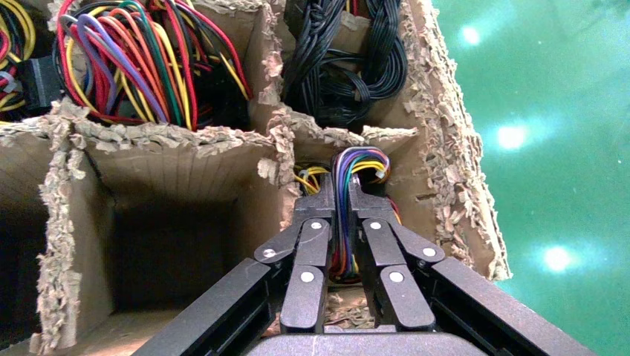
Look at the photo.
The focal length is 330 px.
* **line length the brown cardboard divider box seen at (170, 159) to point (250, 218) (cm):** 6.8
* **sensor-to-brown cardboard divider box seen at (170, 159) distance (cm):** 15.8
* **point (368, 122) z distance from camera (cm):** 23.7
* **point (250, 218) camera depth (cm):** 20.9
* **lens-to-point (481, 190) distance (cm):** 17.8
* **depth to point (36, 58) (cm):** 14.7
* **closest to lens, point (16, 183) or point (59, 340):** point (59, 340)
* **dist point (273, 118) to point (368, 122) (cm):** 9.4
